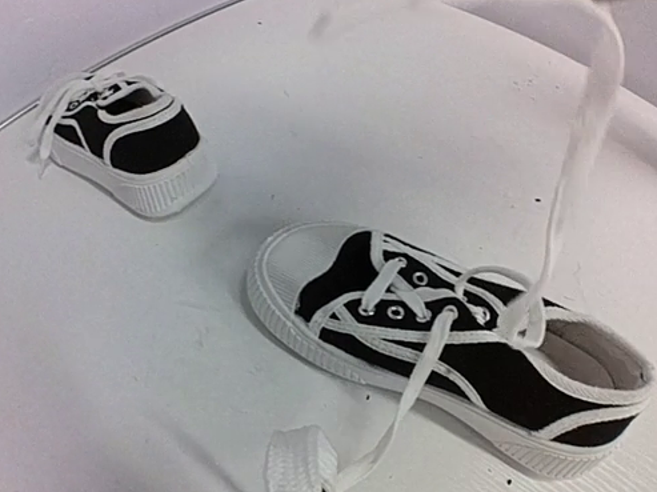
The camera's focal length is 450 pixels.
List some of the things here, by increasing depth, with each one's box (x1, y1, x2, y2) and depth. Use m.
black and white sneaker: [248, 223, 653, 479]; 0.236 m
black and white sneaker: [35, 73, 217, 217]; 0.291 m

